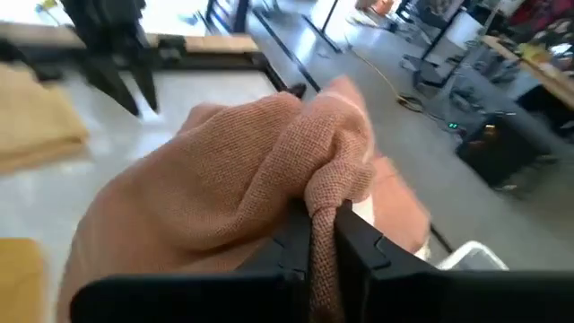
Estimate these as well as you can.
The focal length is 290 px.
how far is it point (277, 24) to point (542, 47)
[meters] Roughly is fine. 2.5
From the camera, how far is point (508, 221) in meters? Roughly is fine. 2.3
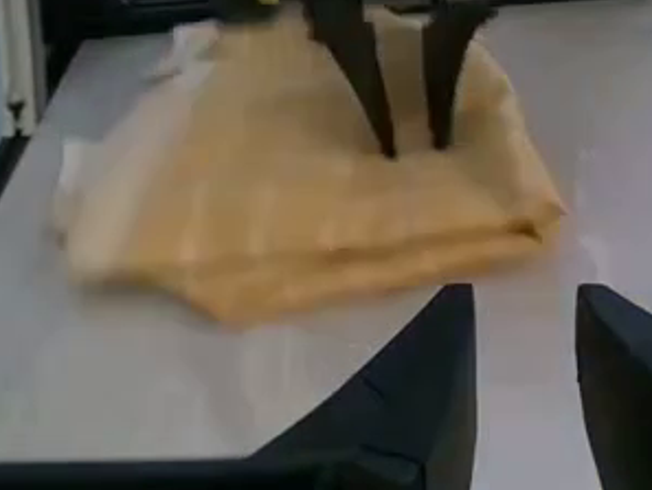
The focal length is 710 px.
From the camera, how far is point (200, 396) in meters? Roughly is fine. 0.3
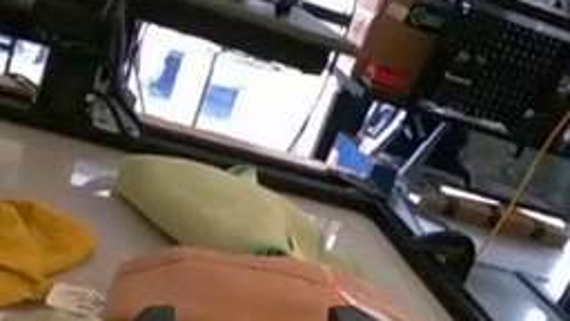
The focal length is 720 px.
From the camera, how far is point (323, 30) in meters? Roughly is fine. 1.2
